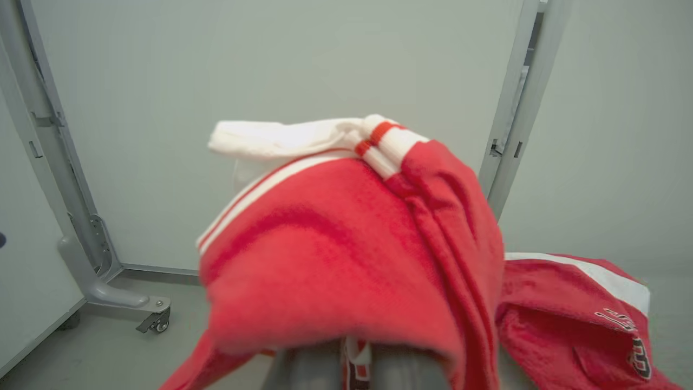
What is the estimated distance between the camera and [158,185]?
25.30 inches

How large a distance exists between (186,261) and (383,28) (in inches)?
29.84

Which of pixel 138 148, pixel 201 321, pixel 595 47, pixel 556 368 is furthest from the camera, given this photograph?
pixel 201 321

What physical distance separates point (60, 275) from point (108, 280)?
16.5 cm

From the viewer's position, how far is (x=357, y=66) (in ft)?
1.692

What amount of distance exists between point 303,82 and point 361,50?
0.417 feet

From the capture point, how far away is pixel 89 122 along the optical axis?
58.3 cm

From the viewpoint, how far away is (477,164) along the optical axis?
0.585 metres

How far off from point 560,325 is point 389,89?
1.495 feet

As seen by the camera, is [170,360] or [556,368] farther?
[170,360]

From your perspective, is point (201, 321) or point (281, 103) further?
point (201, 321)

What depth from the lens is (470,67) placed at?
0.510 m

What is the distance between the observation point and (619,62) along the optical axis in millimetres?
486

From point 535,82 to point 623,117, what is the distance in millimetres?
209

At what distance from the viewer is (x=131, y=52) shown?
51.4 centimetres

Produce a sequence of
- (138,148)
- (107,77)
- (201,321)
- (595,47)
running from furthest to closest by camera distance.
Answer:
(201,321) > (138,148) > (107,77) > (595,47)

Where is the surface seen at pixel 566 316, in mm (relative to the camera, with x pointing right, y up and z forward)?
(187, -104, 219)

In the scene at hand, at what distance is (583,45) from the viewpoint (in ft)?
1.578

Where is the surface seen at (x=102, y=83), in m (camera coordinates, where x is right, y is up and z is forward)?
(-0.522, 0.237, 0.544)

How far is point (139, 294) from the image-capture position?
644 mm

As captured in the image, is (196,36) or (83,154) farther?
(83,154)

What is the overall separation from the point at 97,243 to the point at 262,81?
65.5 centimetres

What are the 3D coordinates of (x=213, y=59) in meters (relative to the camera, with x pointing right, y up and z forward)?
(-0.263, 0.266, 0.517)
